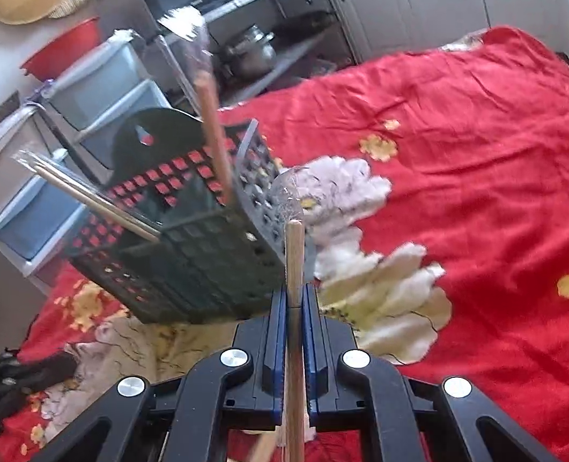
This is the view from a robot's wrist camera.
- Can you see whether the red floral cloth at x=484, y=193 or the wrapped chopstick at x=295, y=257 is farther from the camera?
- The red floral cloth
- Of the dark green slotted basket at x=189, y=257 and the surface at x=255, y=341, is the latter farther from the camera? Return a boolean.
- False
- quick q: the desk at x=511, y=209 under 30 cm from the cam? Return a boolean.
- True
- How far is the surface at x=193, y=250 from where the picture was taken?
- 20.1 cm
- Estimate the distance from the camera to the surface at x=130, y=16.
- 86.6 cm
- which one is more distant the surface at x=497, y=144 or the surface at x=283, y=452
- The surface at x=497, y=144
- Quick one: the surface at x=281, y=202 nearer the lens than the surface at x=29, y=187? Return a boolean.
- True
